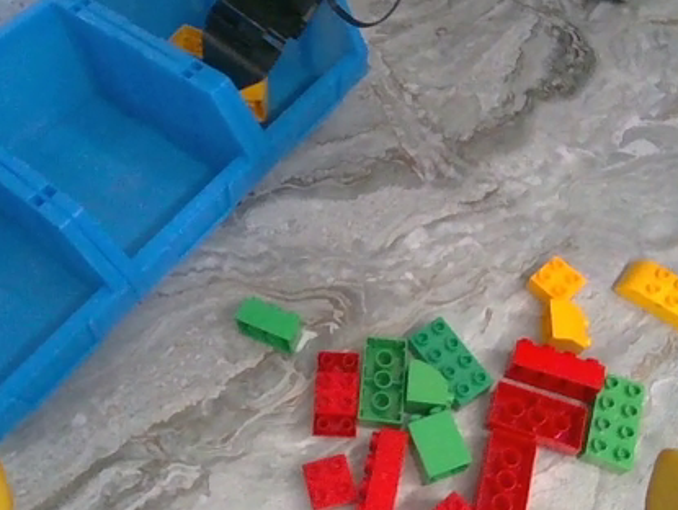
Operator: How far is pixel [479, 107] from me, looking through this camera?
Robot: 63.1 centimetres
Operator: Looking at this photo, what's the depth of pixel [49, 165]?
Robot: 59.5 centimetres
Operator: If you stretched a string from pixel [575, 216] straight to pixel [316, 345], how long would it be?
Robot: 25.5 centimetres
Operator: Estimate the camera's range to pixel [575, 216].
Robot: 56.7 centimetres
Operator: Say whether pixel [316, 345] is located less than 84 centimetres from the camera that shot this.
Robot: Yes
